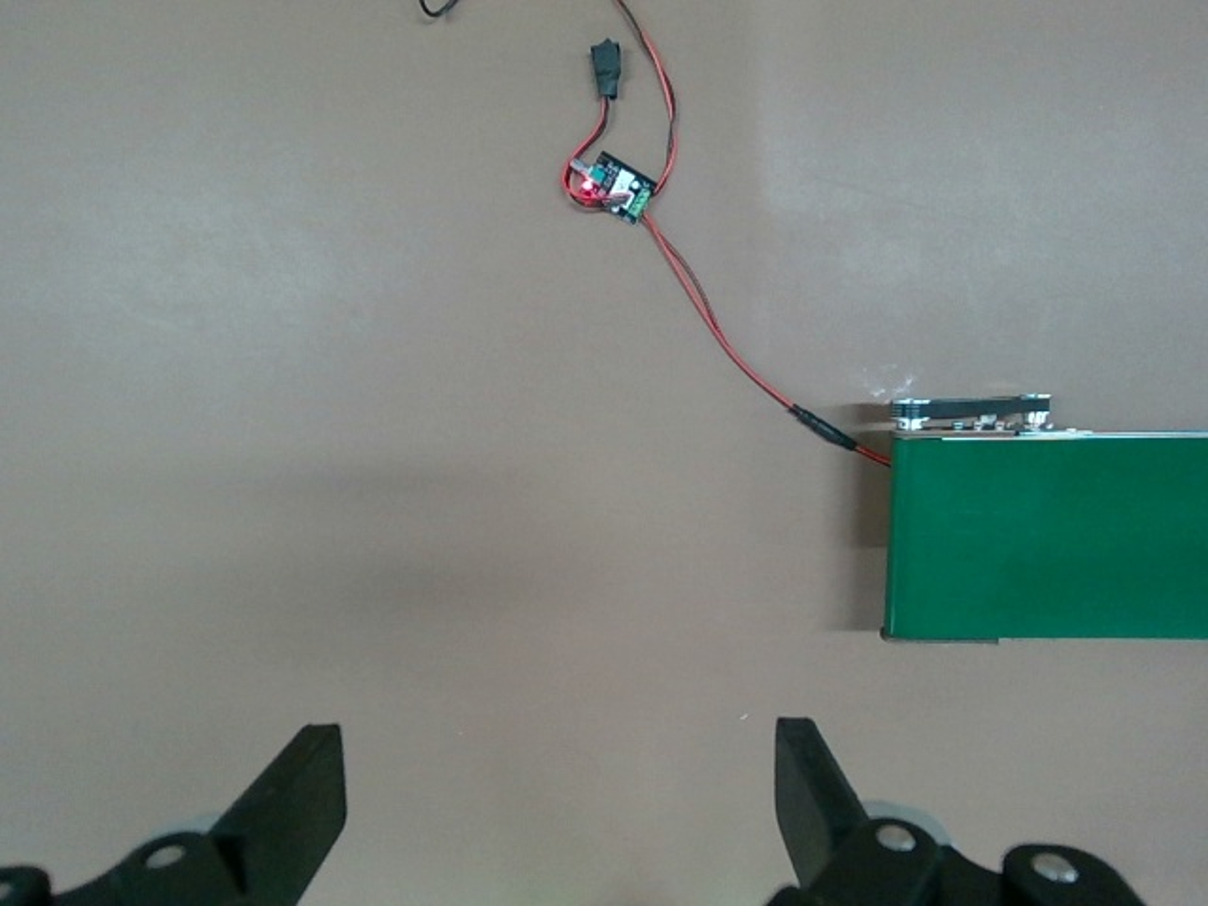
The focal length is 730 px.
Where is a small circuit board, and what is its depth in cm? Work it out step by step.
Pixel: (610, 174)
Opposite edges: (589, 170), (645, 205)
Size in pixels = √((645 - 589)² + (205 - 170)²) = 66 px
True size ≈ 5.0 cm
Depth = focal length · true size / size in pixels = 730 · 5.0 / 66 = 55.3 cm
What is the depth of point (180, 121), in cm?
57.1
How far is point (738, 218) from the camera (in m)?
0.558
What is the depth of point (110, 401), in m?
0.614
